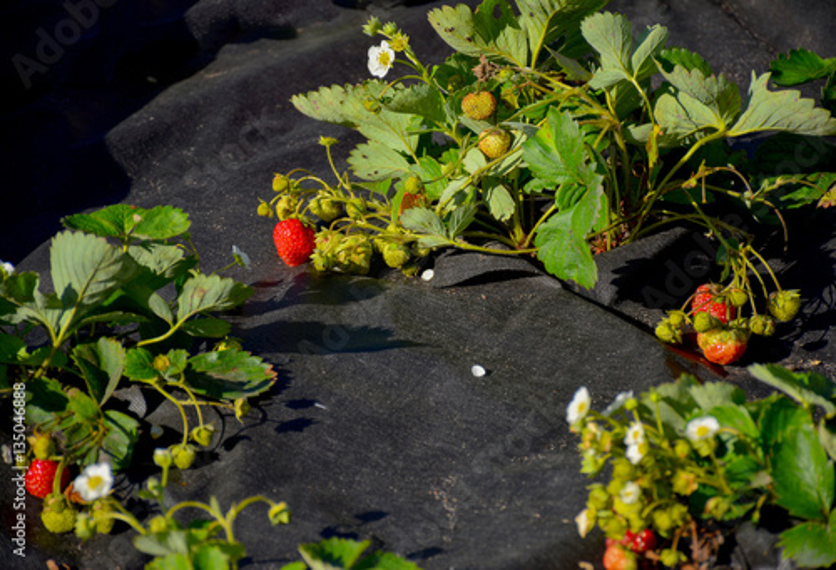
**the ripe red strawberry at x=723, y=345 or the spot at x=32, y=134 nearer to camera**
the ripe red strawberry at x=723, y=345

**the depth at the green strawberry leaf at x=358, y=114? Use m. No need to be exact.**
0.77m

**Camera-to-spot at x=773, y=350 range? Use m. No need to be exact.**
0.72m

**Checking: how far is the spot at x=418, y=480 from my camera right now? Use m. No need to be exact.**
0.64m

**The spot at x=788, y=261 closer than 2m to the lens? Return a boolean.**
true

**what is distance between the spot at x=32, y=134 and the ripe red strawberry at x=723, y=345
Use m. No need to be exact.**
0.63m

**Measure the green strawberry leaf at x=358, y=114 to the spot at x=773, y=350, straight line. Use m. No need to be exact.**
0.31m

